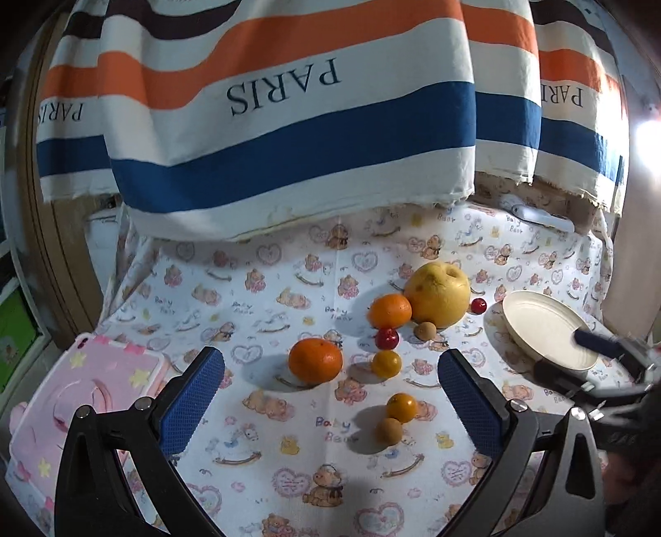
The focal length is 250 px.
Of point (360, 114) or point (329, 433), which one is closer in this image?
point (329, 433)

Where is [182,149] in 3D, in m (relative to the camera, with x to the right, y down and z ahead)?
(-0.164, -0.140, 0.223)

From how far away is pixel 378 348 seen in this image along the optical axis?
0.902 ft

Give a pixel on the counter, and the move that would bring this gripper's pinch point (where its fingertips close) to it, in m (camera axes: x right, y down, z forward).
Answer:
[256,297], offset (-0.104, -0.003, 0.220)

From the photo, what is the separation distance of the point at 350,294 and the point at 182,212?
24.3cm

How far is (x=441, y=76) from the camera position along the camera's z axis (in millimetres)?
157

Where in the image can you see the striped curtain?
(289, 136)

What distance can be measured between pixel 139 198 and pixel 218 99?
0.446ft

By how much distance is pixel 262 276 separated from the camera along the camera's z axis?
1.145 feet

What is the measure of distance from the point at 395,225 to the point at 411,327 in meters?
0.134

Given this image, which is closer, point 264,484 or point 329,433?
point 264,484

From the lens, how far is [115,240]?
305 mm

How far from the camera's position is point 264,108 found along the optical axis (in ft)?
0.725

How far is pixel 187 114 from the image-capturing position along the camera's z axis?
20.5 cm

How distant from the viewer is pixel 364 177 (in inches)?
9.39

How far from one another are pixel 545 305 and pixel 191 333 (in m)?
0.568

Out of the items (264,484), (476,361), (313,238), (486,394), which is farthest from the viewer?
(313,238)

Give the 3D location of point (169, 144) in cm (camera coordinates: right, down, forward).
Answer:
(-18.2, -15.0, 21.9)

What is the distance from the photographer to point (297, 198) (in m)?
0.250
